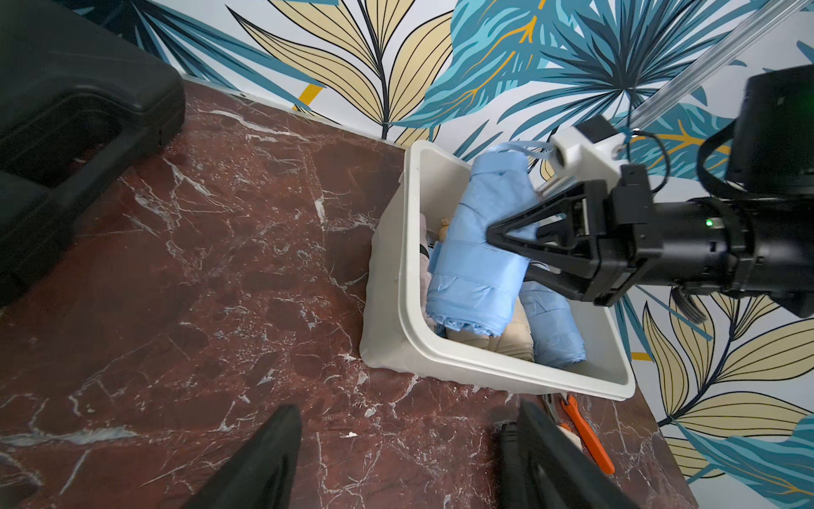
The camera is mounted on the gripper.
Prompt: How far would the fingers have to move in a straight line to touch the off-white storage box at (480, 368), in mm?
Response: My estimate: 134 millimeters.

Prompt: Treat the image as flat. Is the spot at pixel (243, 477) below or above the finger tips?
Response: The spot at pixel (243, 477) appears below the finger tips in the image.

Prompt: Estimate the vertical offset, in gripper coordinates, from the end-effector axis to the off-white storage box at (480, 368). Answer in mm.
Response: The up/down offset of the off-white storage box at (480, 368) from the tool axis, in gripper coordinates, is 81 millimeters down.

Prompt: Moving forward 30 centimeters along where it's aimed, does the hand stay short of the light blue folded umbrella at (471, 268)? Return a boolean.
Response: False

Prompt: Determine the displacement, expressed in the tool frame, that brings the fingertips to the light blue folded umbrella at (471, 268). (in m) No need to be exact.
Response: The TCP reaches the light blue folded umbrella at (471, 268) after a tool-frame translation of 0.05 meters right, 0.03 meters down and 0.15 meters forward.

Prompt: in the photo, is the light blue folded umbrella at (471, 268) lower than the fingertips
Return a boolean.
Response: False.

